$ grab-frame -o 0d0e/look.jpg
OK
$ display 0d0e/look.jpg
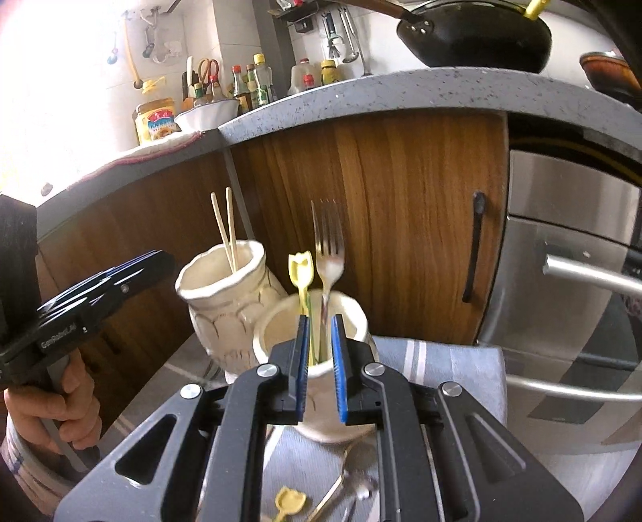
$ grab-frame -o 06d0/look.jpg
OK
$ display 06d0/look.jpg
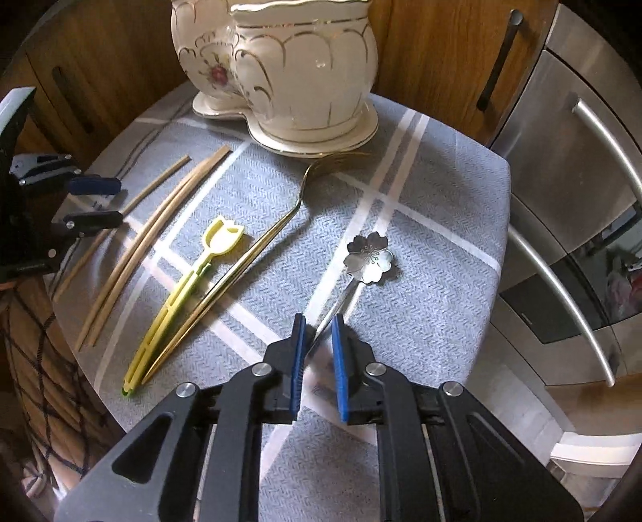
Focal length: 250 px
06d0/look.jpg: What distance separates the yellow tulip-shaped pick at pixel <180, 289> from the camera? approximately 13 centimeters
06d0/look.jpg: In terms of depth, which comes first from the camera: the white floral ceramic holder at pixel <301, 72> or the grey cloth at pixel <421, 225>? the white floral ceramic holder
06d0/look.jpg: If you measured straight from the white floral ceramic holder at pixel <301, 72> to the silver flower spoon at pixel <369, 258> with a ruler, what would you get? approximately 11 centimeters
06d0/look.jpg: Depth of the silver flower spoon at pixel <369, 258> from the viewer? approximately 14 centimeters
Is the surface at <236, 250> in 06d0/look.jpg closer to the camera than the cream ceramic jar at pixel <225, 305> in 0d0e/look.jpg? yep
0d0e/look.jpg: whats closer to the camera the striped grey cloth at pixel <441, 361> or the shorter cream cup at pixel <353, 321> the shorter cream cup
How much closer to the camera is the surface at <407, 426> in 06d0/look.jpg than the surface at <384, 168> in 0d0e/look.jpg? 24 centimeters
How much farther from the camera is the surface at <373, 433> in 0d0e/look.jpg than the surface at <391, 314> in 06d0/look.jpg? 6 centimeters
